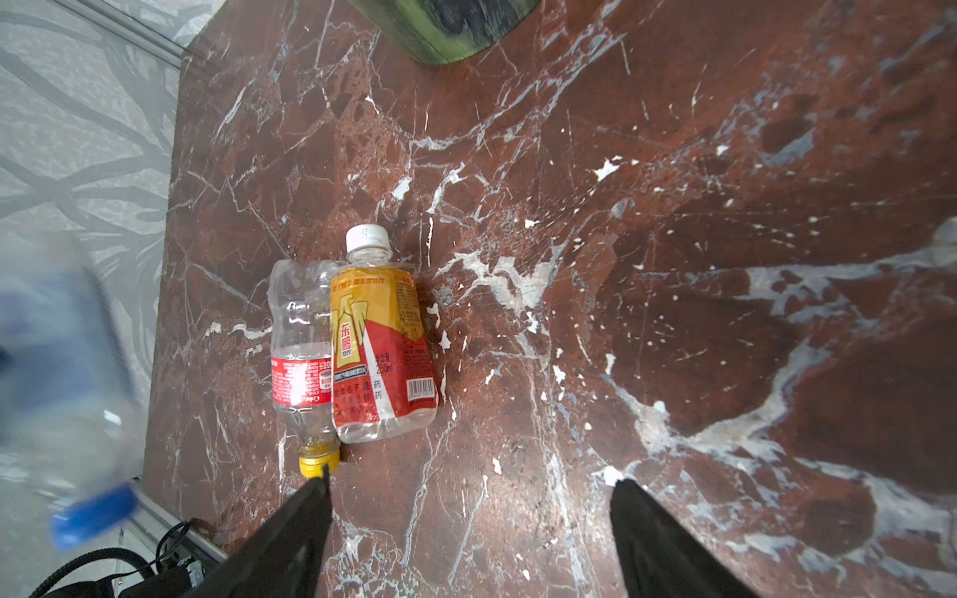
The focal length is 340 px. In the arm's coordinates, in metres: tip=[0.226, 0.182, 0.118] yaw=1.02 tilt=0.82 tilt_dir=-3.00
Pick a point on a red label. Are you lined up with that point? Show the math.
Red label: pixel (300, 376)
Spot straight below the gripper: (576, 422)
Gap right in the image ≈ -0.176 m
Gap up in the image ≈ 0.020 m
Image right, in the arm's axes = (cos(yaw), sin(yaw)) = (cos(1.02), sin(1.02)) = (0.523, 0.852)
Image up, in the arm's axes = (-sin(yaw), cos(yaw)) = (-0.852, 0.523)
Move = gap right · image right + gap up · image up = -0.176 · (0.523, 0.852) + 0.020 · (-0.852, 0.523) = (-0.109, -0.139) m
Target = tip + move = (0.226, 0.182) + (-0.109, -0.139) = (0.117, 0.043) m
Length of the move = √((-0.109)² + (-0.139)²) = 0.177 m
Lined up (within 0.02 m)? 0.177 ≥ 0.02, so no
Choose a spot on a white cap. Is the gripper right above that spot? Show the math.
White cap: pixel (367, 235)
Spot straight below the gripper: (576, 422)
Gap right in the image ≈ -0.127 m
Gap up in the image ≈ 0.112 m
Image right, in the arm's axes = (cos(yaw), sin(yaw)) = (cos(1.02), sin(1.02)) = (0.523, 0.852)
Image up, in the arm's axes = (-sin(yaw), cos(yaw)) = (-0.852, 0.523)
Move = gap right · image right + gap up · image up = -0.127 · (0.523, 0.852) + 0.112 · (-0.852, 0.523) = (-0.162, -0.050) m
Target = tip + move = (0.226, 0.182) + (-0.162, -0.050) = (0.064, 0.132) m
Length of the move = √((-0.162)² + (-0.050)²) = 0.170 m
Lined up (within 0.02 m)? 0.170 ≥ 0.02, so no
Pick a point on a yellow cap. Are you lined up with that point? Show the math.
Yellow cap: pixel (310, 464)
Spot straight below the gripper: (576, 422)
Gap right in the image ≈ -0.196 m
Gap up in the image ≈ -0.045 m
Image right, in the arm's axes = (cos(yaw), sin(yaw)) = (cos(1.02), sin(1.02)) = (0.523, 0.852)
Image up, in the arm's axes = (-sin(yaw), cos(yaw)) = (-0.852, 0.523)
Move = gap right · image right + gap up · image up = -0.196 · (0.523, 0.852) + (-0.045) · (-0.852, 0.523) = (-0.064, -0.191) m
Target = tip + move = (0.226, 0.182) + (-0.064, -0.191) = (0.162, -0.009) m
Length of the move = √((-0.064)² + (-0.191)²) = 0.201 m
Lined up (within 0.02 m)? 0.201 ≥ 0.02, so no
